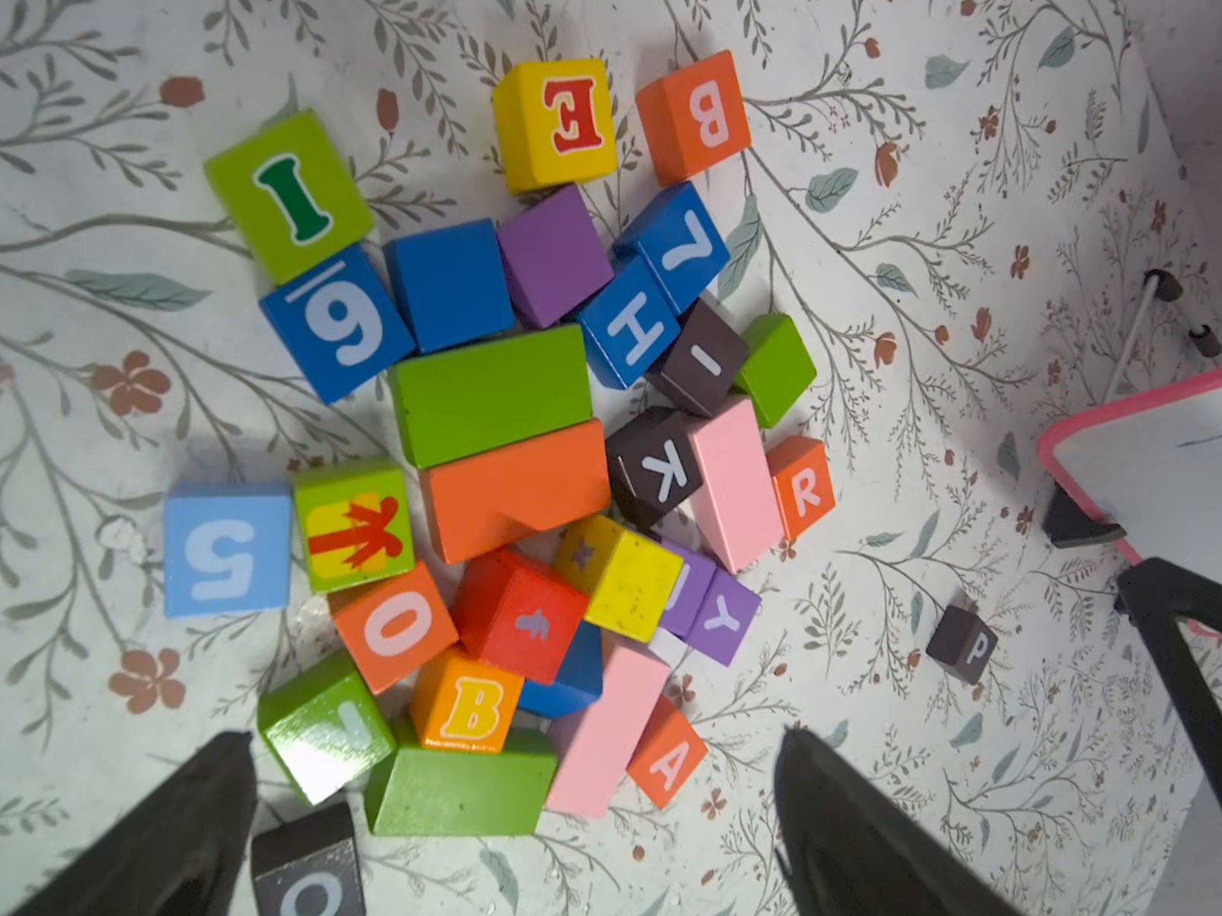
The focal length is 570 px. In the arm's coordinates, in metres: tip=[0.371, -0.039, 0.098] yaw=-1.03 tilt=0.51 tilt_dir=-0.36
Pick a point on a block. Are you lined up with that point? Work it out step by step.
Block: pixel (667, 763)
Where the gripper would land: (418, 580)
Gap right in the picture ~ 0.095 m
Gap up in the picture ~ -0.088 m
Picture right, in the arm's axes = (cos(yaw), sin(yaw)) = (cos(-1.03), sin(-1.03)) = (0.515, -0.857)
Picture up, in the arm's axes = (-sin(yaw), cos(yaw)) = (0.857, 0.515)
Move = gap right * picture right + gap up * picture up = 0.095 * (0.515, -0.857) + (-0.088) * (0.857, 0.515) = (-0.026, -0.127) m
Goal = tip + move = (0.371, -0.039) + (-0.026, -0.127) = (0.345, -0.166) m
Distance to move = sqrt((-0.026)**2 + (-0.127)**2) = 0.130 m
Lined up (within 0.02 m)? 0.130 >= 0.02, so no
